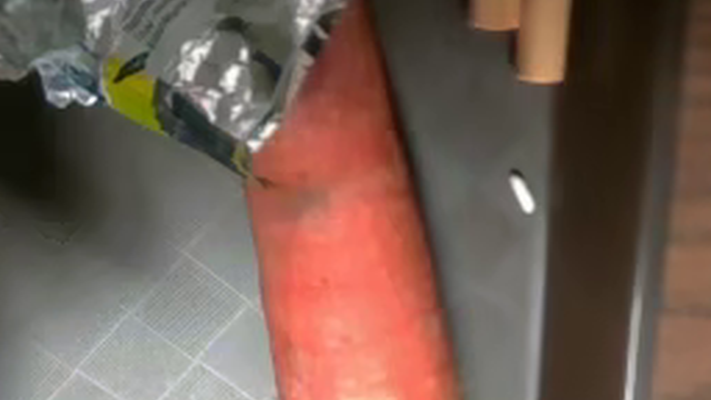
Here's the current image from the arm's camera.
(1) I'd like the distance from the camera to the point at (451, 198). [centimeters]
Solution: 14.1 centimeters
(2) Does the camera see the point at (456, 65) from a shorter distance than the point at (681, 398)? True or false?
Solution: True
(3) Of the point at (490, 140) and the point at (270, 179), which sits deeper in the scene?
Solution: The point at (490, 140)
